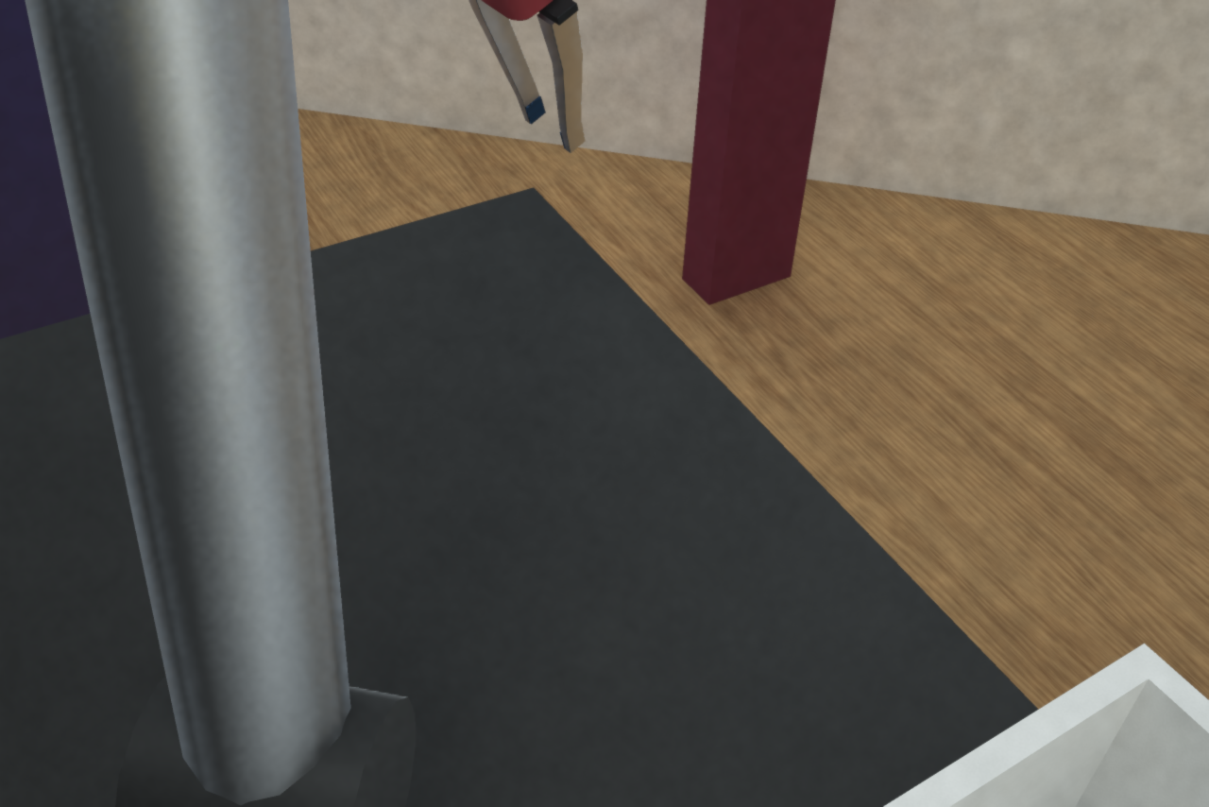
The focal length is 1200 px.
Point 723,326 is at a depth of 2.30m.
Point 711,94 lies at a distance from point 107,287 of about 1.88m.
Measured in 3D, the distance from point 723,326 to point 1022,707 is 1.64m.
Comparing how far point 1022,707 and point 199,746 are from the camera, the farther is point 1022,707.
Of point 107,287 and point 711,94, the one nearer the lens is point 107,287.
